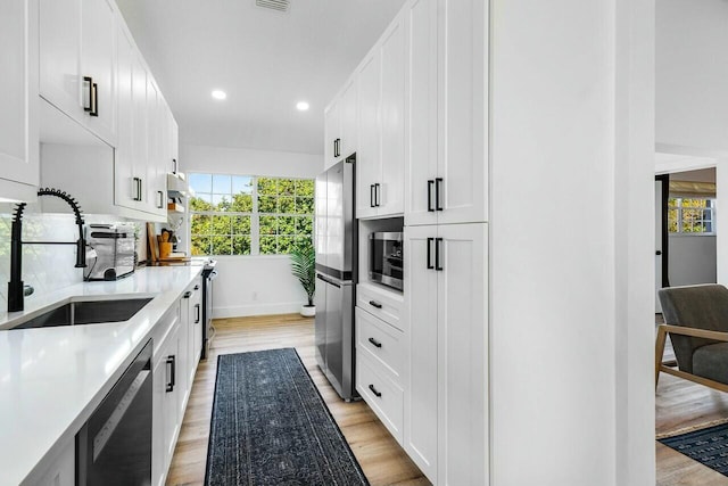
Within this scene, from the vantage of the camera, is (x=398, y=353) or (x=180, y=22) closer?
(x=398, y=353)

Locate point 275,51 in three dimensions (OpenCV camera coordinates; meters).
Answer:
(-0.73, -1.59, 3.06)

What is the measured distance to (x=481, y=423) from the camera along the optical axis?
1.32 meters

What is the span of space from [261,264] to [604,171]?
510 cm

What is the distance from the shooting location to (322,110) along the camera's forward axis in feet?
14.4

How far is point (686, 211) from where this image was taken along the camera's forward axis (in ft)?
20.3

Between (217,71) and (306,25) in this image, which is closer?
(306,25)

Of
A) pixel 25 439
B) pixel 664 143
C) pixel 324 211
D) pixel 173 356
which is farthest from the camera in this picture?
pixel 324 211

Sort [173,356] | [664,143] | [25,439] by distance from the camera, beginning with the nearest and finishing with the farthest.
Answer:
1. [25,439]
2. [173,356]
3. [664,143]

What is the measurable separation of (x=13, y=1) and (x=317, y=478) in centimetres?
216

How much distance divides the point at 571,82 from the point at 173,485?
97.3 inches

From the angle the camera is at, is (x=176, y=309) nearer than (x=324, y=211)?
Yes

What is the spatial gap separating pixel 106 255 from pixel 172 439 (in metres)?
1.38

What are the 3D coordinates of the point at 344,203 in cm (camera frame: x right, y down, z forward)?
(-15, -30, 272)

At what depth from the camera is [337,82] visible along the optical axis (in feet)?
12.0

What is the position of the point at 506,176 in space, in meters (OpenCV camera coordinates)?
(0.51, -0.24, 1.31)

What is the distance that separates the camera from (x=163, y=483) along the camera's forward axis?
165 centimetres

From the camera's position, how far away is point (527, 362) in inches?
51.0

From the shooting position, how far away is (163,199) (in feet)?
10.3

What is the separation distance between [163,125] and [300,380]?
95.6 inches

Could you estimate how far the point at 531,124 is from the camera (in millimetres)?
1304

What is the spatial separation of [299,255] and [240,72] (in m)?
2.86

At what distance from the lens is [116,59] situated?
1.88 m
